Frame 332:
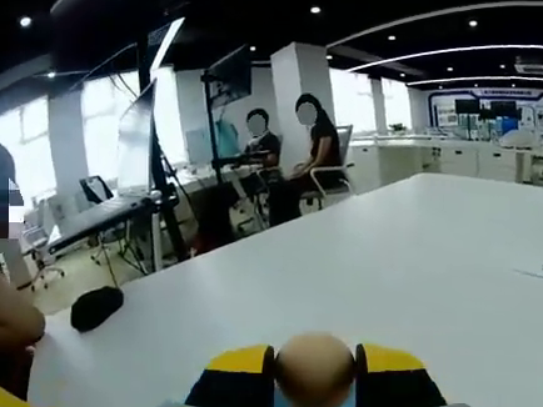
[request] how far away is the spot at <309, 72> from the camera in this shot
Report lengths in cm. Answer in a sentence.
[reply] The camera sees the spot at <309, 72> at a depth of 410.0 centimeters.
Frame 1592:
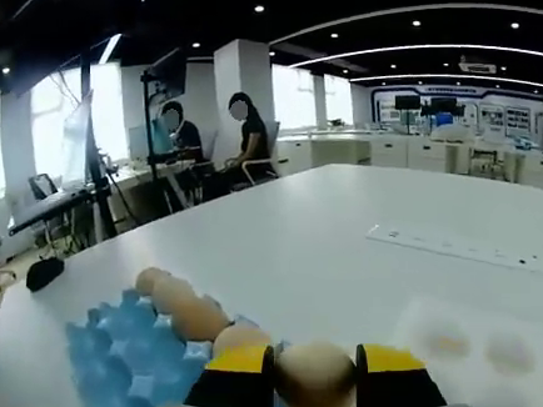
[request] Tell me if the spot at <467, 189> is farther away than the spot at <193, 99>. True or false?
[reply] False
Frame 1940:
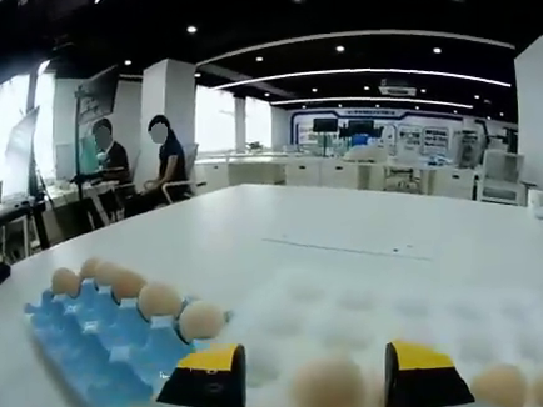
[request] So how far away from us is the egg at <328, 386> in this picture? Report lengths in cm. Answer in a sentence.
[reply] The distance between the lens and the egg at <328, 386> is 12.5 centimeters.
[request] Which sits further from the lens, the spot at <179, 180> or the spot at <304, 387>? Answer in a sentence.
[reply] Seen from the camera, of the spot at <304, 387> and the spot at <179, 180> the further one is the spot at <179, 180>.
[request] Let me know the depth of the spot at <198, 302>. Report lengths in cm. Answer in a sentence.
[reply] The spot at <198, 302> has a depth from the camera of 20.1 centimeters.
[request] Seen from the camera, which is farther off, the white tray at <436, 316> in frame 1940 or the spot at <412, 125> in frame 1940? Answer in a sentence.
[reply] Out of the white tray at <436, 316> in frame 1940 and the spot at <412, 125> in frame 1940, the one further from the camera is the spot at <412, 125> in frame 1940.
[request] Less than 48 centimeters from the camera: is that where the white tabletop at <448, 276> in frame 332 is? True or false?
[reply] True
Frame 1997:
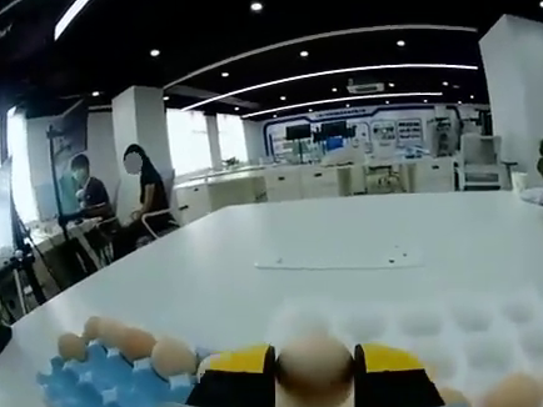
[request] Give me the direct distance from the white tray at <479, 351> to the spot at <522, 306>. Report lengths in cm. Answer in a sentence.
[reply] A straight line from the white tray at <479, 351> to the spot at <522, 306> would be 8.8 centimeters long.
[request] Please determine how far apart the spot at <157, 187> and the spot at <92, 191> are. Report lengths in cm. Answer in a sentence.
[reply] The direct distance between the spot at <157, 187> and the spot at <92, 191> works out to 84.3 centimeters.
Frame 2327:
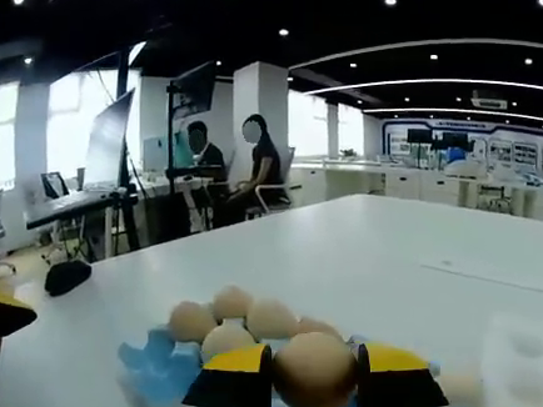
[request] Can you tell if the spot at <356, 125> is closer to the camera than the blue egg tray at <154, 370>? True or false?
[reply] False
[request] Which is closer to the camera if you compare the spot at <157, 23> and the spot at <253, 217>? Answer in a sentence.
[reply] Comparing the spot at <157, 23> and the spot at <253, 217>, the smaller distance from the camera belongs to the spot at <157, 23>.
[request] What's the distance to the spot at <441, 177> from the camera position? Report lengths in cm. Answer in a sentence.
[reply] The distance from the camera to the spot at <441, 177> is 218.8 centimeters.
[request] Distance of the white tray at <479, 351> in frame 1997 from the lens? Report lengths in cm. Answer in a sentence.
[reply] Seen from the camera, the white tray at <479, 351> in frame 1997 lies at a depth of 13.6 centimeters.
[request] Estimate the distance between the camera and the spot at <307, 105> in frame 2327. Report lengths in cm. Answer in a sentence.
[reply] The spot at <307, 105> in frame 2327 sits 590.4 centimeters from the camera.
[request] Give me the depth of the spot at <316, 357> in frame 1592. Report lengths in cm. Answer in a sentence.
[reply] Measured from the camera, the spot at <316, 357> in frame 1592 is 9.2 centimeters away.
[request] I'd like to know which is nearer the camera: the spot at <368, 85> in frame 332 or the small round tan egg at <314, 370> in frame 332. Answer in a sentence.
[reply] Looking at the spot at <368, 85> in frame 332 and the small round tan egg at <314, 370> in frame 332, what sits nearer the lens is the small round tan egg at <314, 370> in frame 332.
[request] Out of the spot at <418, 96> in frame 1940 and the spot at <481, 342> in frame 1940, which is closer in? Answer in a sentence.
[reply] Of the spot at <418, 96> in frame 1940 and the spot at <481, 342> in frame 1940, the shallower in depth is the spot at <481, 342> in frame 1940.
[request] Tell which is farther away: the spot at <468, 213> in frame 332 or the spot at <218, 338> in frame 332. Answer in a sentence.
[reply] From the camera's viewpoint, the farther of the spot at <468, 213> in frame 332 and the spot at <218, 338> in frame 332 is the spot at <468, 213> in frame 332.
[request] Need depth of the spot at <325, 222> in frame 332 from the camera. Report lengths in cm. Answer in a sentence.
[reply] The range from the camera to the spot at <325, 222> in frame 332 is 53.4 centimeters.
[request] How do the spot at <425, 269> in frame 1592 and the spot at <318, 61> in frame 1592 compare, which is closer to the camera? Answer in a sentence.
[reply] Of the spot at <318, 61> in frame 1592 and the spot at <425, 269> in frame 1592, the one nearer the lens is the spot at <425, 269> in frame 1592.
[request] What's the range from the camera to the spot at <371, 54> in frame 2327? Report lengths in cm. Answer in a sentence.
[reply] The range from the camera to the spot at <371, 54> in frame 2327 is 411.2 centimeters.
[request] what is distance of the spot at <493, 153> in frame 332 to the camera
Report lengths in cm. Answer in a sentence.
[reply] The image puts the spot at <493, 153> in frame 332 at a depth of 172.5 centimeters.
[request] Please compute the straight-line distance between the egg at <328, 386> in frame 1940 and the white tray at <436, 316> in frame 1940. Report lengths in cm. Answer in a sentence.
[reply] Taking depth into account, the egg at <328, 386> in frame 1940 and the white tray at <436, 316> in frame 1940 are 12.0 centimeters apart.
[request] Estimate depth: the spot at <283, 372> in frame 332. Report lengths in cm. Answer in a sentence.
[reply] Looking through the camera, the spot at <283, 372> in frame 332 is about 9.5 centimeters away.
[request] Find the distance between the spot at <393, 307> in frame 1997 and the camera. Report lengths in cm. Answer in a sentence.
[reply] The image puts the spot at <393, 307> in frame 1997 at a depth of 23.2 centimeters.
